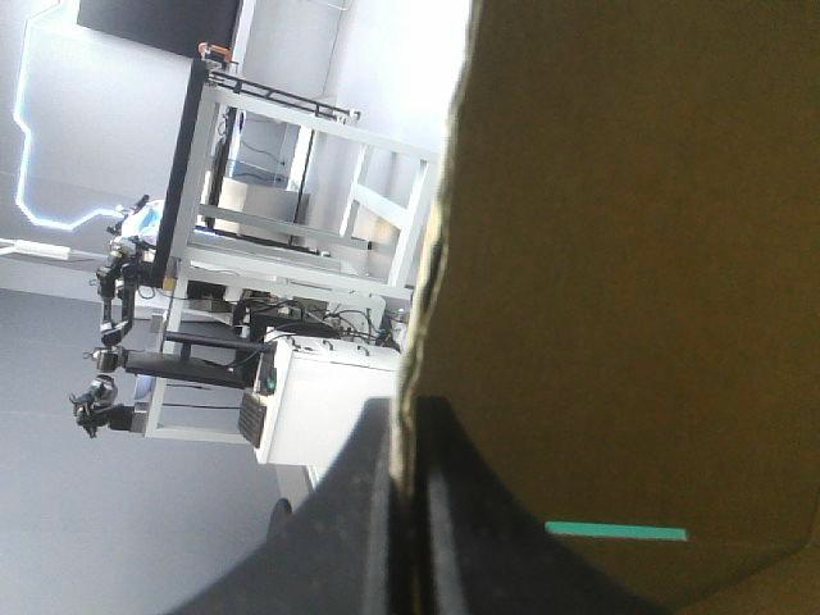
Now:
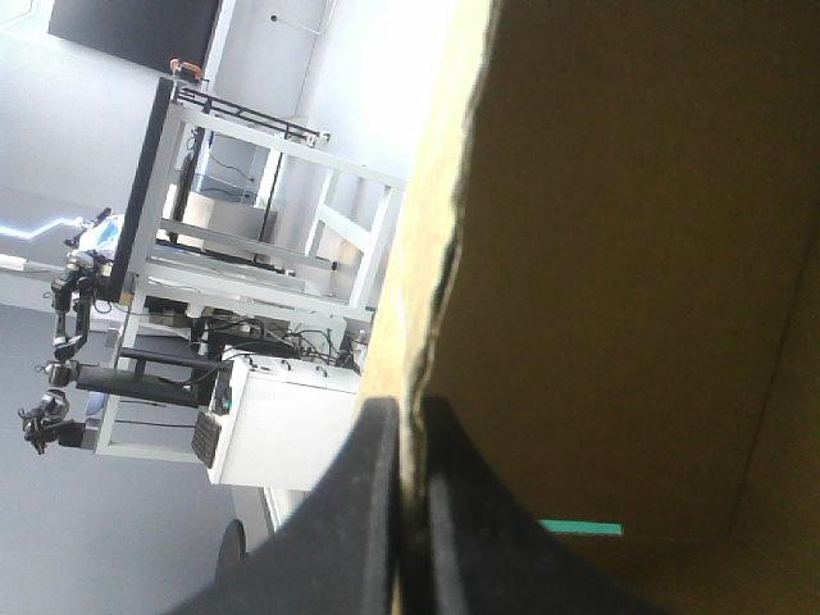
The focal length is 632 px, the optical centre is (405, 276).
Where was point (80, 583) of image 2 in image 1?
[135, 562]
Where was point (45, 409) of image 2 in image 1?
[94, 394]
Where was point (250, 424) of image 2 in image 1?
[295, 404]
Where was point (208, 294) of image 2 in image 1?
[246, 276]
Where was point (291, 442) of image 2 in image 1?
[336, 421]
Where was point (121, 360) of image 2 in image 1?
[166, 344]
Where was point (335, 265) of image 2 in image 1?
[370, 245]
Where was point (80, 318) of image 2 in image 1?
[125, 304]
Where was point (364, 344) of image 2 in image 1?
[404, 322]
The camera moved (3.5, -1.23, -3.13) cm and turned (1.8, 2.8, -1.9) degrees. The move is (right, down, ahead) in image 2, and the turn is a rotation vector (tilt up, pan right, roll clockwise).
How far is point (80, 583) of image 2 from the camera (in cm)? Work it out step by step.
Match in image 1: (135, 562)
Lens distortion: small
Corrected for the turn = (135, 562) rotated by (-1.8, -2.8, 1.9) degrees = (83, 583)
Parallax in x = 83 - 80 = 3 px, too small to triangulate
Estimated depth ≈ 299.9 cm
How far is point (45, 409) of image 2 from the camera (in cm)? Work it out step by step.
Match in image 1: (94, 394)
Lens distortion: small
Corrected for the turn = (94, 394) rotated by (-1.8, -2.8, 1.9) degrees = (48, 407)
Parallax in x = 48 - 45 = 3 px, too small to triangulate
Estimated depth ≈ 287.6 cm
